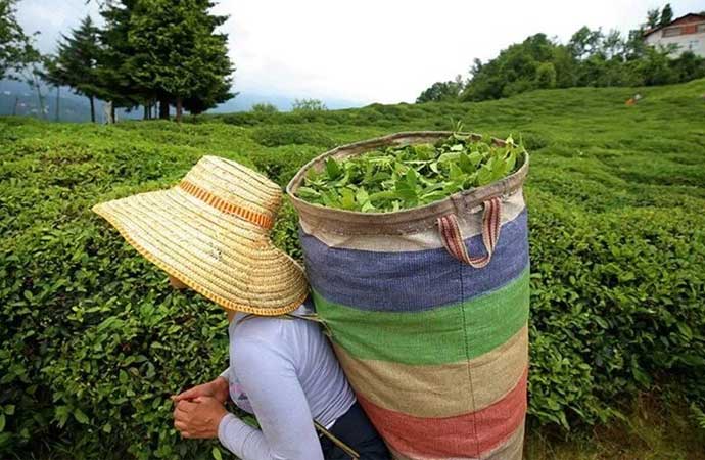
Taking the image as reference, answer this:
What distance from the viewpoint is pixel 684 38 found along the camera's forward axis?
162 ft

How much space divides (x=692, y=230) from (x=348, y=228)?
2809 millimetres

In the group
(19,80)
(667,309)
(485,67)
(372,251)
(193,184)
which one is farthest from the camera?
(485,67)

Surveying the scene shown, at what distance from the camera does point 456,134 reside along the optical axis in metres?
1.56

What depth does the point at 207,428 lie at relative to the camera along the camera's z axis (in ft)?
4.82

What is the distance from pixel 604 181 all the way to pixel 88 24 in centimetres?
3182

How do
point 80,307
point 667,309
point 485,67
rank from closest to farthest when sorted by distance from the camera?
point 80,307 < point 667,309 < point 485,67

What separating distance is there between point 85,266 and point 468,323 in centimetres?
185

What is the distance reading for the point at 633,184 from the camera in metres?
8.51

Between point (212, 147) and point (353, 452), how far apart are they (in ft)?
21.6

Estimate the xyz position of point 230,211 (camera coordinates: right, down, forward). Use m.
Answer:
(-0.30, -0.05, 1.30)

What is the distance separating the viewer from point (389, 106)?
23.1 meters

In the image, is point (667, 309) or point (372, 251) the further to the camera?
point (667, 309)

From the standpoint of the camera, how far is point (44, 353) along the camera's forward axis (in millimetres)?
2186

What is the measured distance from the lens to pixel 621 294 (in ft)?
8.33

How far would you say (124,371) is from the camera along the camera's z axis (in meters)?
2.04

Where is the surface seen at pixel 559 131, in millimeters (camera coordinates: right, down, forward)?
(6978, -3326, 17609)

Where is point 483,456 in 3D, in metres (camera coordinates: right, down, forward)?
(0.33, 0.58, 1.33)

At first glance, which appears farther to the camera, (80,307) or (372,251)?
(80,307)

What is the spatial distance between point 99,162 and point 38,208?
4.00 feet

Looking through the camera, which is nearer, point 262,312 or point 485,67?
point 262,312

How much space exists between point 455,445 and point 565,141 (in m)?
13.4

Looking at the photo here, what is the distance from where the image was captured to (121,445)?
7.50 ft
